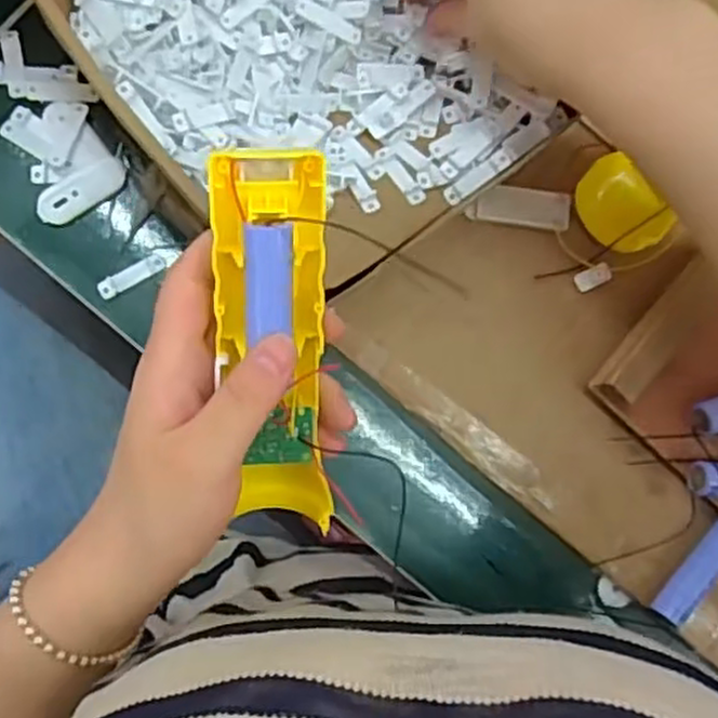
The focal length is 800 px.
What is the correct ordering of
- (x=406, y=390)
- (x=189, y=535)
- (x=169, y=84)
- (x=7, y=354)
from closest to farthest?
(x=189, y=535)
(x=169, y=84)
(x=406, y=390)
(x=7, y=354)

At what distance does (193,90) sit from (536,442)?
260 millimetres

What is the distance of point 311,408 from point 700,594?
0.246 metres

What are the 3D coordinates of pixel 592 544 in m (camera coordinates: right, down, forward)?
(0.125, 0.101, 0.442)

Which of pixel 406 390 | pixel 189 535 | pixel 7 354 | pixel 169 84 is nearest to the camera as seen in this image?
pixel 189 535

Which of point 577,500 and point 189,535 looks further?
point 577,500

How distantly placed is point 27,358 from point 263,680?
35.5 centimetres

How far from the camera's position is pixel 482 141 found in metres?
0.426

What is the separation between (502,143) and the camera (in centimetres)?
42.4

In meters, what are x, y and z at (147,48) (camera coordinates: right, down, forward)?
(-0.105, -0.153, 0.390)

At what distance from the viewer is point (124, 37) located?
1.261 ft

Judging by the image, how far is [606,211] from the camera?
1.476 feet

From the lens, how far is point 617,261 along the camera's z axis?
1.479ft

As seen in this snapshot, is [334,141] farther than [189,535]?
Yes

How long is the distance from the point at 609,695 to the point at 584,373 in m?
0.226

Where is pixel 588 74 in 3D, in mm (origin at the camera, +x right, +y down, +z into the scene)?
(91, -115, 334)

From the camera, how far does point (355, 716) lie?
239mm

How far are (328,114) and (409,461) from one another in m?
0.192

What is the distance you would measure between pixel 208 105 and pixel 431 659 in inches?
11.15

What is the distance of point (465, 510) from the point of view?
440mm

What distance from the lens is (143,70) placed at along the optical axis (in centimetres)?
38.9

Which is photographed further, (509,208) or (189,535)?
(509,208)

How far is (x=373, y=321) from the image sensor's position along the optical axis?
43.5 cm
